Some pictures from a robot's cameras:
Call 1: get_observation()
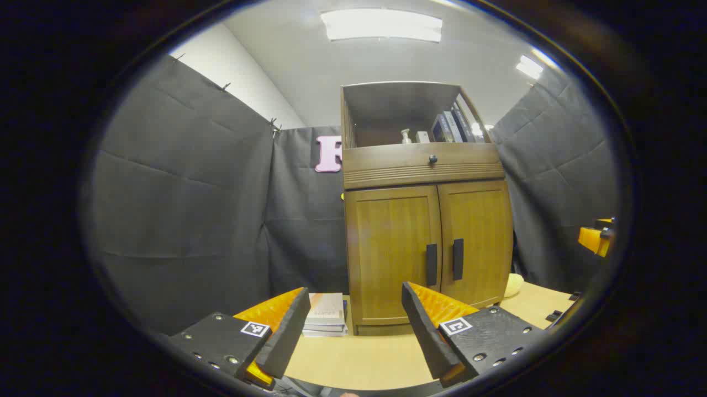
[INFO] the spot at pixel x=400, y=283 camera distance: 39 centimetres
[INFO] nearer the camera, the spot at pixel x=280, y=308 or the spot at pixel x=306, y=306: The spot at pixel x=280, y=308
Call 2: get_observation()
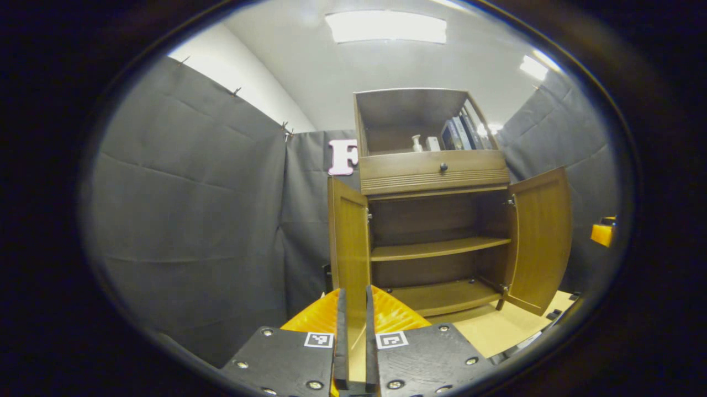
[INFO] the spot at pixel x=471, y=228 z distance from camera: 31 centimetres
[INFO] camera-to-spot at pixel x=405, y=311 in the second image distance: 9 centimetres
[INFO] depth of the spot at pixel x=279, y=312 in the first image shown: 8 centimetres
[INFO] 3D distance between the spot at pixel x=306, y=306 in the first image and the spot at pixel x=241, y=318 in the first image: 6 centimetres
